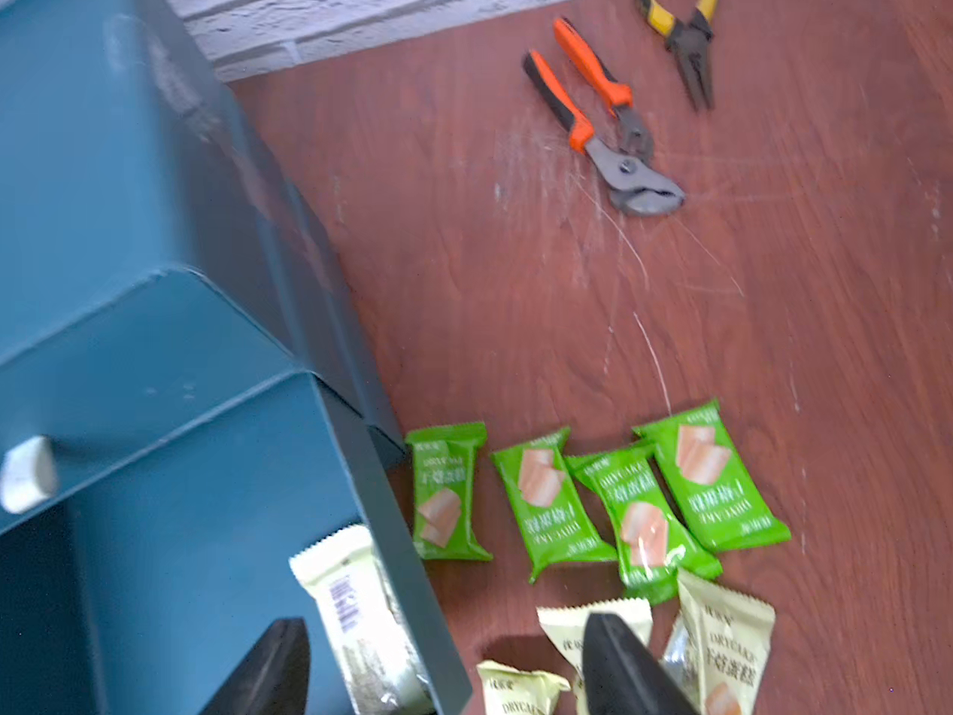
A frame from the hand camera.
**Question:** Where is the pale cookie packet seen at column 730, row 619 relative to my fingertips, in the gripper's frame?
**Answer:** right by 0.133 meters; down by 0.126 meters; forward by 0.106 meters

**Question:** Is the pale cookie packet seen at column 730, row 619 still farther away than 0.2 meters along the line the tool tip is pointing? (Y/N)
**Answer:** N

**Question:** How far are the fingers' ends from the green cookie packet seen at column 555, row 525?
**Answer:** around 0.200 meters

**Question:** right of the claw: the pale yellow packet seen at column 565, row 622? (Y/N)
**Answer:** Y

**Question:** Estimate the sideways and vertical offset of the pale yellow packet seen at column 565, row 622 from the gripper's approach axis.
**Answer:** right by 0.054 meters; down by 0.132 meters

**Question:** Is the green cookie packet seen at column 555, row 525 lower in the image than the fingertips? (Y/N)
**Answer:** N

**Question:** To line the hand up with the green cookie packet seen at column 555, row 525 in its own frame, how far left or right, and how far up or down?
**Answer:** right by 0.056 meters; down by 0.115 meters

